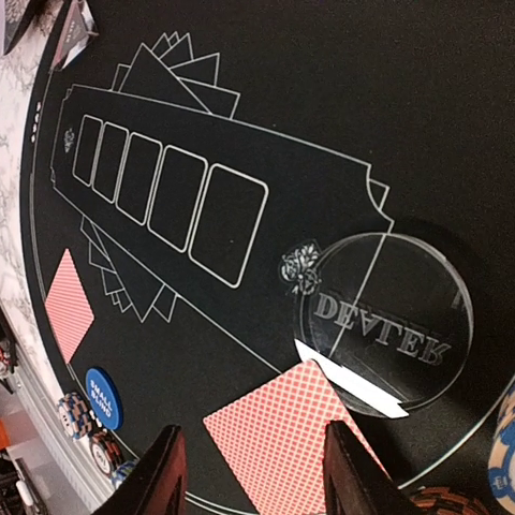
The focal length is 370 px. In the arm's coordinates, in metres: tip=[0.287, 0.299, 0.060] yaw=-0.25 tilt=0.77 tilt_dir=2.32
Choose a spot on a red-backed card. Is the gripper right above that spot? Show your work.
Red-backed card: pixel (267, 433)
Spot straight below the gripper: (328, 389)
Gap right in the image ≈ -0.029 m
Gap up in the image ≈ -0.030 m
Image right, in the arm's axes = (cos(yaw), sin(yaw)) = (cos(-0.25), sin(-0.25)) = (0.969, -0.247)
Image up, in the arm's axes = (-sin(yaw), cos(yaw)) = (0.247, 0.969)
Move = gap right × image right + gap up × image up = -0.029 × (0.969, -0.247) + (-0.030) × (0.247, 0.969) = (-0.036, -0.022) m
Goal = tip + move = (0.287, 0.299) + (-0.036, -0.022) = (0.251, 0.277) m
Distance to move = √((-0.036)² + (-0.022)²) = 0.042 m
Lined up (within 0.02 m)? 0.042 ≥ 0.02, so no
